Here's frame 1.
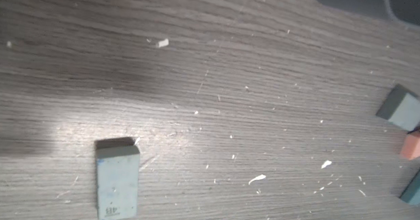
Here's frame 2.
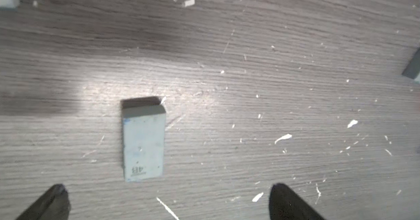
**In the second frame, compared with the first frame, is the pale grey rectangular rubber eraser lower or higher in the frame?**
higher

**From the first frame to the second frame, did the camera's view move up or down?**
down

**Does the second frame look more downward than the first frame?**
yes

